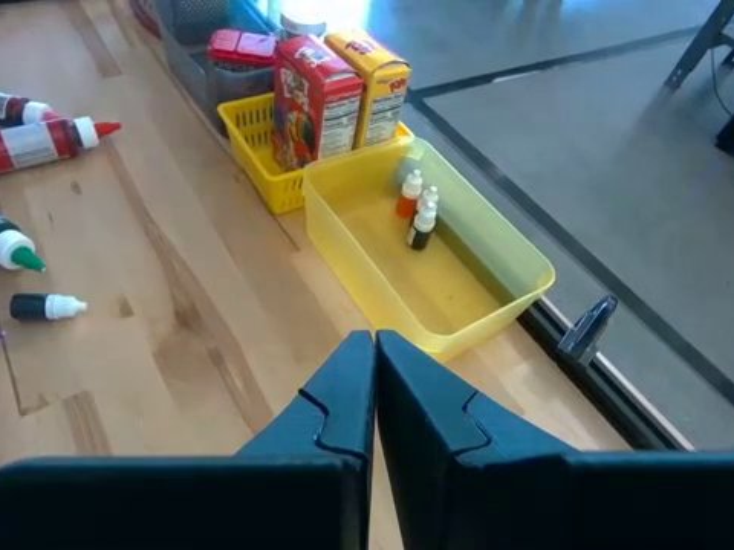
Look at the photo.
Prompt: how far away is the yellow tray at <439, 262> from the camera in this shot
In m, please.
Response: 0.445

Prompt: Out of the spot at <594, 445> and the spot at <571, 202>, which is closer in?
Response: spot at <594, 445>

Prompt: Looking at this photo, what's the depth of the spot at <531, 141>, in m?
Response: 2.098

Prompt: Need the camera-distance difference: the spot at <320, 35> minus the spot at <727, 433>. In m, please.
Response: -0.922

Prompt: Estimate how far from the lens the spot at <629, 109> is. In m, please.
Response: 2.377

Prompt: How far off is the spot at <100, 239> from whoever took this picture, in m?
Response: 0.397

